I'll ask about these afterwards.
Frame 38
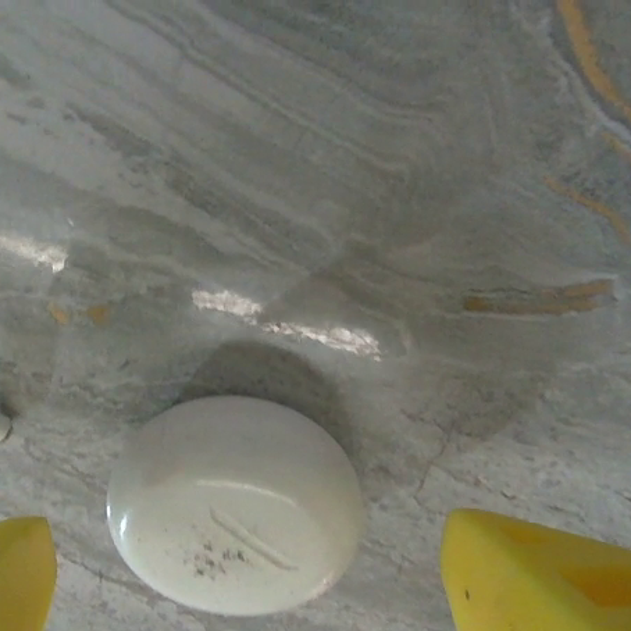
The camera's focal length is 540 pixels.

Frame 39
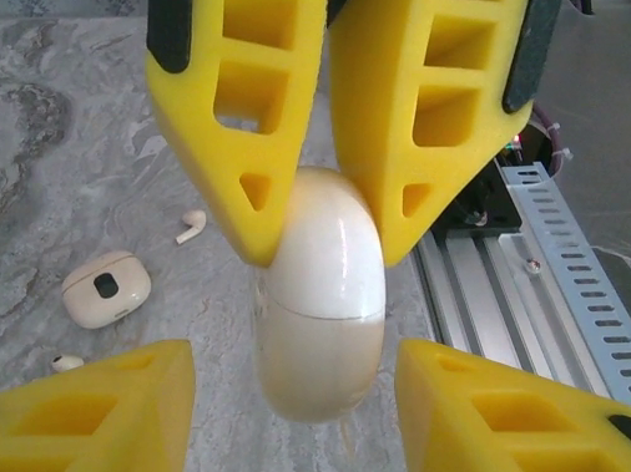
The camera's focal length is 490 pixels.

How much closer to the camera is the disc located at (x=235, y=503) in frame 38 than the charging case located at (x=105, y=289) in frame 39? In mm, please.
219 millimeters
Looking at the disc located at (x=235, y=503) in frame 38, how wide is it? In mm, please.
48 millimeters
